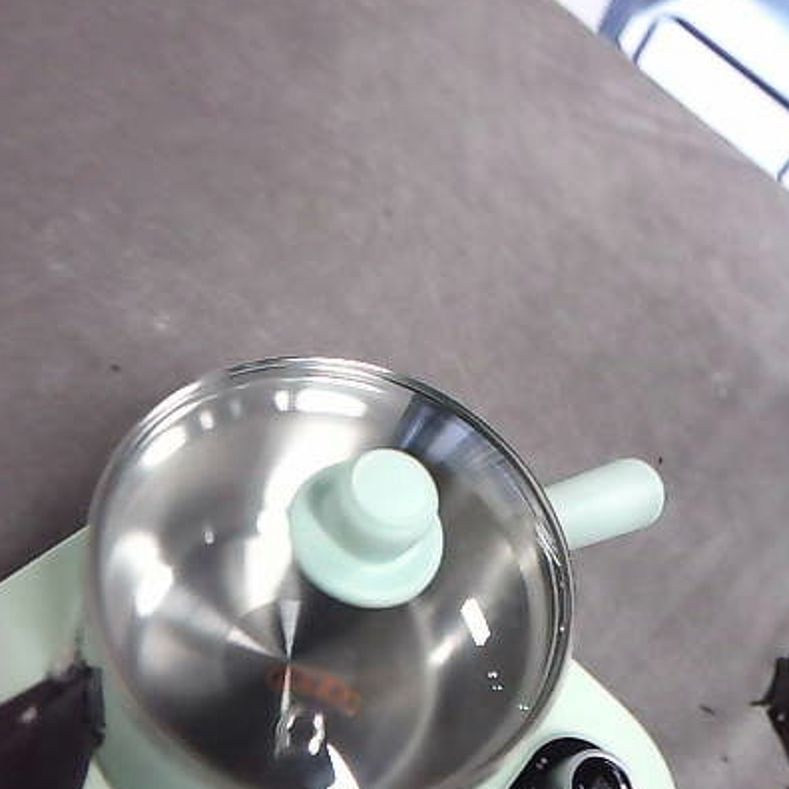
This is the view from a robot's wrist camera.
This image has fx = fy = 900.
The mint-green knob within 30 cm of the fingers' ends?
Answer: Yes
